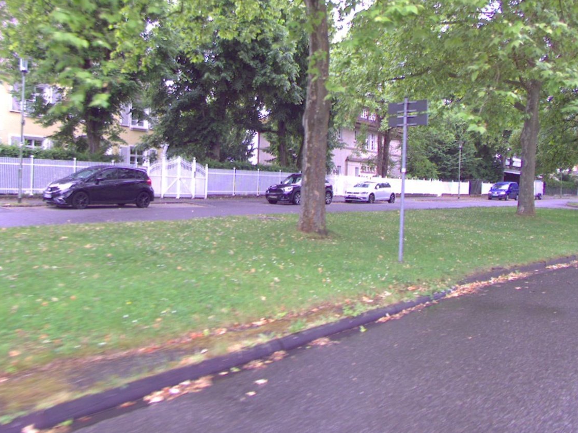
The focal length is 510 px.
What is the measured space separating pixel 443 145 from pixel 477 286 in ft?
156

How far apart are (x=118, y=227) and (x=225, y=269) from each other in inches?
142

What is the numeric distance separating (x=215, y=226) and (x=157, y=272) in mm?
4289

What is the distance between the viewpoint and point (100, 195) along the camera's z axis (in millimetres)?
17453

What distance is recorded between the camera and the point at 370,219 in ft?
52.1

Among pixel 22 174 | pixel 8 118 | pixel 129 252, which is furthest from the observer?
pixel 8 118

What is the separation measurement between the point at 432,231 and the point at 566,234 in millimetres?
5661

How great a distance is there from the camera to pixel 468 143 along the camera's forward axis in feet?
185

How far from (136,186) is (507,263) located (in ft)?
41.8

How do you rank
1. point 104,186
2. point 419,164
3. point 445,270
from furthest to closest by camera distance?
point 419,164 > point 104,186 > point 445,270

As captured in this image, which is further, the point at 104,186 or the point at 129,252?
the point at 104,186

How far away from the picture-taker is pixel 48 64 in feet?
21.5

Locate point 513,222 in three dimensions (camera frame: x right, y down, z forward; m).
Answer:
(7.88, 0.17, 19.14)

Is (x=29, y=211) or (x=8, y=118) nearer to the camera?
(x=29, y=211)

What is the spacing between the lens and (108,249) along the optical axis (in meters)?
7.88

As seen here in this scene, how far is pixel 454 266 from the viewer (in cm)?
955

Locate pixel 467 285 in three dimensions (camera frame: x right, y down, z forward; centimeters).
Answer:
(291, 109, 889)

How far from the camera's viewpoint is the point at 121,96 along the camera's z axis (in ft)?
77.0

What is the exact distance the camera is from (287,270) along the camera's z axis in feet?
25.9

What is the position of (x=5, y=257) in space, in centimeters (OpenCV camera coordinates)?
(-393, 55, 678)

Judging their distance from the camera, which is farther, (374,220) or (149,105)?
(149,105)

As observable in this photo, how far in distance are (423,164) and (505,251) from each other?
36.0m

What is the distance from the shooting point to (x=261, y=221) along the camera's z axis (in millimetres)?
12758
